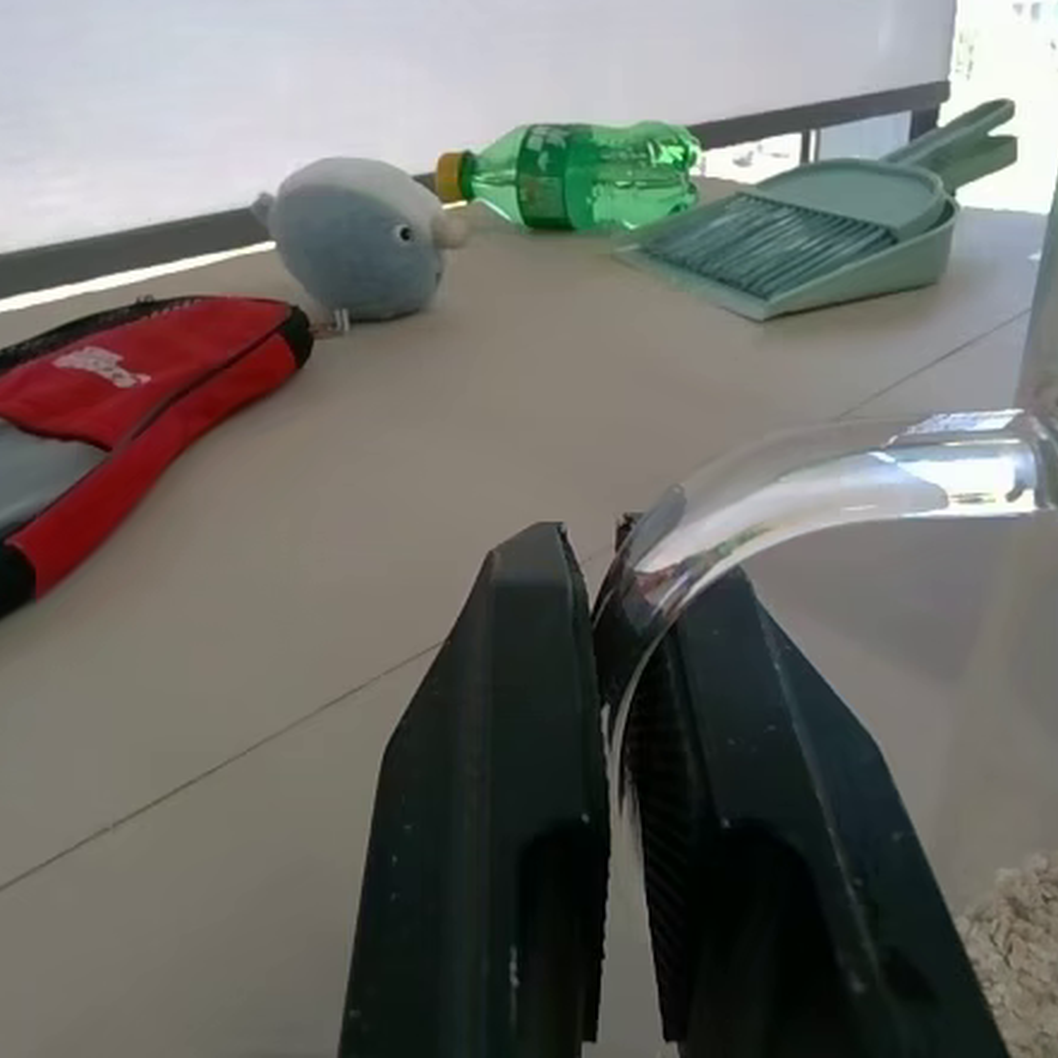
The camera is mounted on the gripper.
### Before the grasp: does the green bottle at (582,178) fit within a 10cm grip aperture? Answer yes or no.
Yes.

